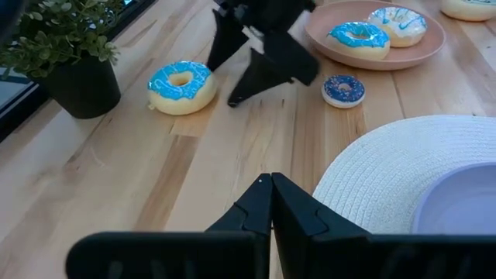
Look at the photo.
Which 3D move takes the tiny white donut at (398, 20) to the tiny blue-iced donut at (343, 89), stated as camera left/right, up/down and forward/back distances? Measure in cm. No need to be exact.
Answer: 10 left, then 11 down, then 6 back
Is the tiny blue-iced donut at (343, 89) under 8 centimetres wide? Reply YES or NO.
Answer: YES.
